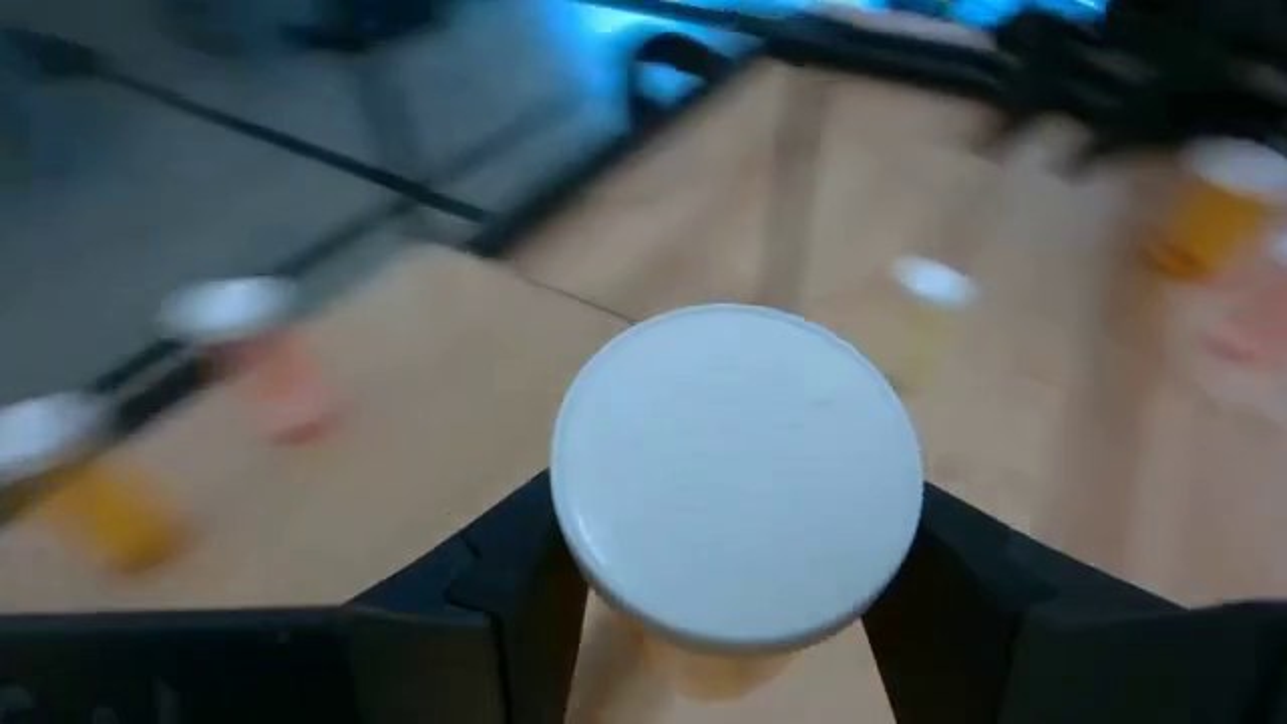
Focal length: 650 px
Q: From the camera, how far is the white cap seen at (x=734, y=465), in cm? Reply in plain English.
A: Looking through the camera, the white cap seen at (x=734, y=465) is about 7.9cm away.
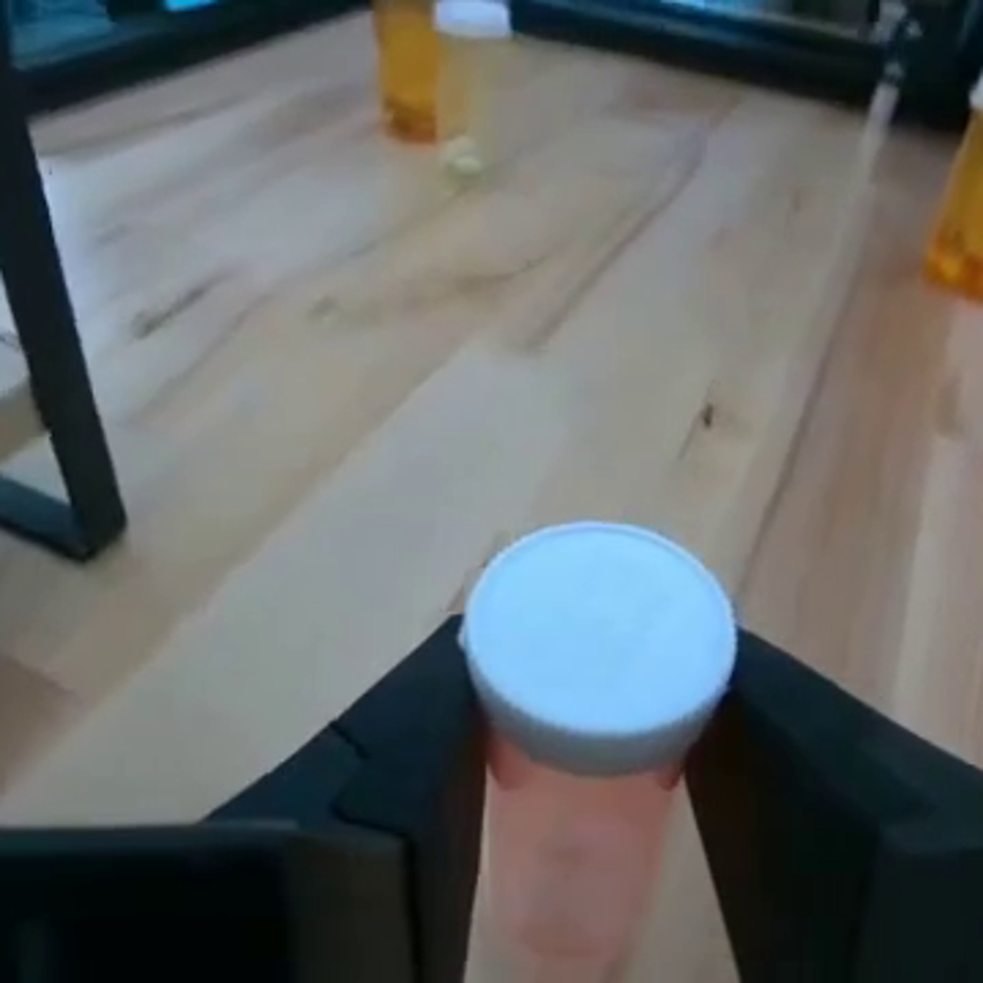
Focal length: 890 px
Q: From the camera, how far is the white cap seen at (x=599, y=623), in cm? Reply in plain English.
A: Looking through the camera, the white cap seen at (x=599, y=623) is about 8.4cm away.
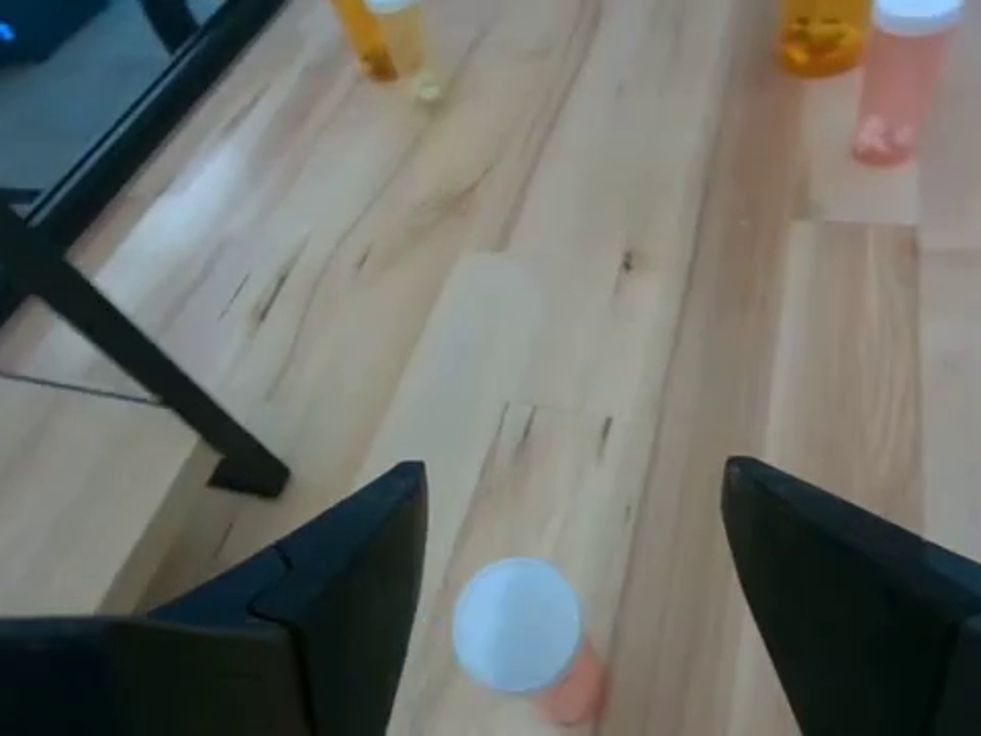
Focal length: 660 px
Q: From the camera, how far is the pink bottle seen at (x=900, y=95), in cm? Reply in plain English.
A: Looking through the camera, the pink bottle seen at (x=900, y=95) is about 24.1cm away.
